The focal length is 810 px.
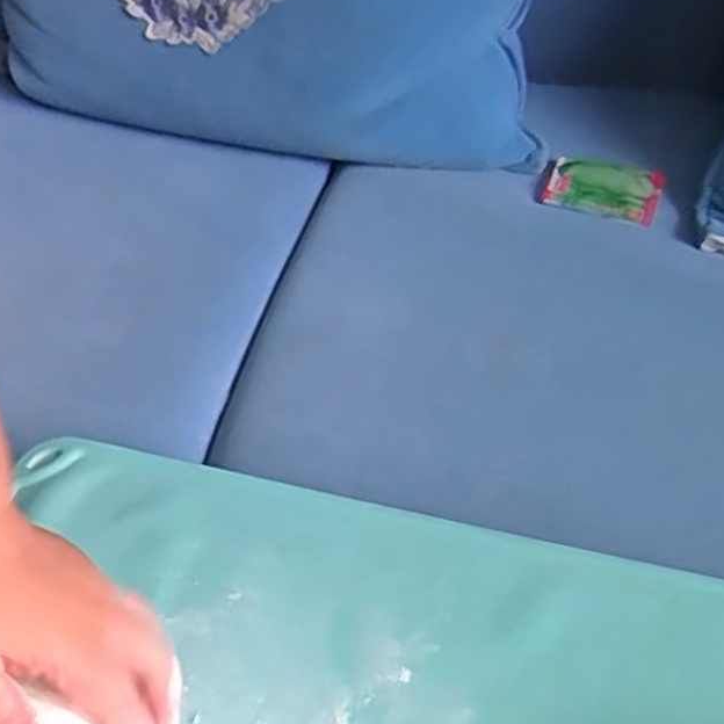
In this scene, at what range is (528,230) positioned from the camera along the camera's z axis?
2.436 feet

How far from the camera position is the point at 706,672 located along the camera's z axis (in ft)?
1.388

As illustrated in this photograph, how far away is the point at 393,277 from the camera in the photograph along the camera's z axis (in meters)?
0.727

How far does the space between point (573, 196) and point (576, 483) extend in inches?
13.61

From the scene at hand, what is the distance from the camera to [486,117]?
824 millimetres

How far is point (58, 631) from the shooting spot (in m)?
0.347

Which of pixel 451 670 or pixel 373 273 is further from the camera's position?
pixel 373 273

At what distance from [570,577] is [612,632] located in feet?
0.121

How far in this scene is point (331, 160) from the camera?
33.45 inches

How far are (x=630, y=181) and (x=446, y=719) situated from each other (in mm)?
575

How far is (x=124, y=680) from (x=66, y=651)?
0.032 m

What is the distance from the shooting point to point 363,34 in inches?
31.36

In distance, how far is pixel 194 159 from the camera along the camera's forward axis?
2.844 feet

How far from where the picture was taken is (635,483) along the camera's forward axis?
1.878 feet

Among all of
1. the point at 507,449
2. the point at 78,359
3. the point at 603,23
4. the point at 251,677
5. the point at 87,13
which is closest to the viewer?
the point at 251,677

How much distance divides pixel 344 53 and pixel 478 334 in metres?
0.345

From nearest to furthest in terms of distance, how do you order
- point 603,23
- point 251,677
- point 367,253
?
1. point 251,677
2. point 367,253
3. point 603,23

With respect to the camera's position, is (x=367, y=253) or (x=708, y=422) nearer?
(x=708, y=422)

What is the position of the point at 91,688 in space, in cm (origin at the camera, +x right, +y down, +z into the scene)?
(-11.5, 13.9, 35.1)

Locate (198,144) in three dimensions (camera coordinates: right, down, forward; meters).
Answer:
(-0.174, -0.233, 0.873)

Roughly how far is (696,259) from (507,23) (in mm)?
294

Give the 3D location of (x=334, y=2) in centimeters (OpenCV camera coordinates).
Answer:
(-2.6, -34.9, 78.8)

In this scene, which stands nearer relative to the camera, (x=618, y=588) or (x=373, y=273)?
(x=618, y=588)
